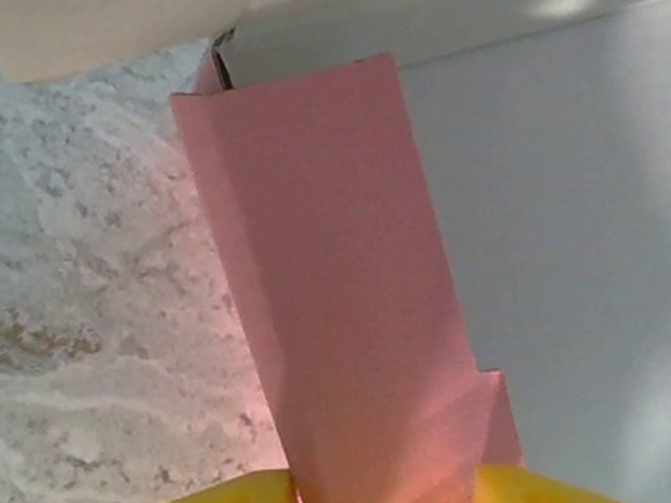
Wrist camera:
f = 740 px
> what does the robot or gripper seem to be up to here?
it seems to be handling or folding a cardboard flap, maybe part of a box.
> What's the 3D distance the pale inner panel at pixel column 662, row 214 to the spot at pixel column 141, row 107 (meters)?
0.101 m
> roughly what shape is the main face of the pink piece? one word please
rectangular
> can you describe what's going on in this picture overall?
a pink cardboard-looking flap runs down the middle, next to smooth pale panels on the right and along the top. a mottled stone-like surface shows on the left, and two yellow gripper tips poke in at the bottom.
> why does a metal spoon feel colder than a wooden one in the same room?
metal conducts heat away from your hand faster than wood does.
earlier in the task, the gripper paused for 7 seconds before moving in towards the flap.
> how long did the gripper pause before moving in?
7 seconds
